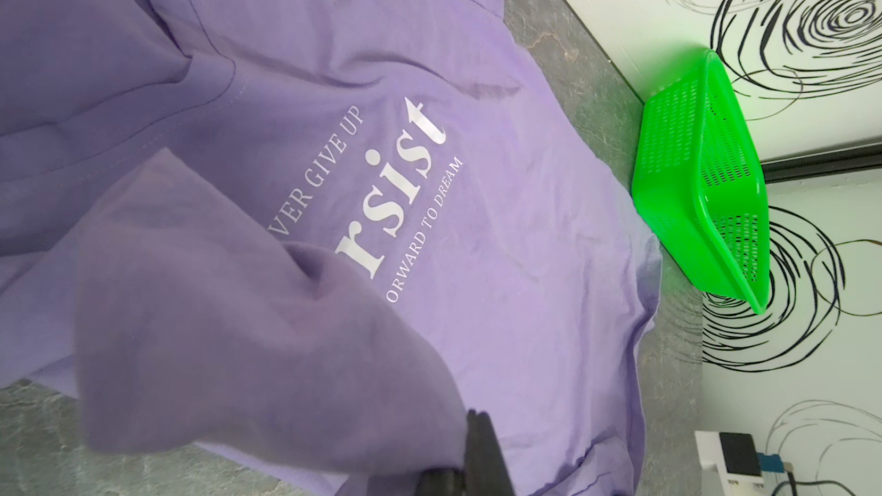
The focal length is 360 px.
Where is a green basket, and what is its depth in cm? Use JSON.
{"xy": [696, 185], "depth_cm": 41.9}
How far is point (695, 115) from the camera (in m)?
0.45
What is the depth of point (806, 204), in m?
0.67
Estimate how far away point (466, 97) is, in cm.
31.1
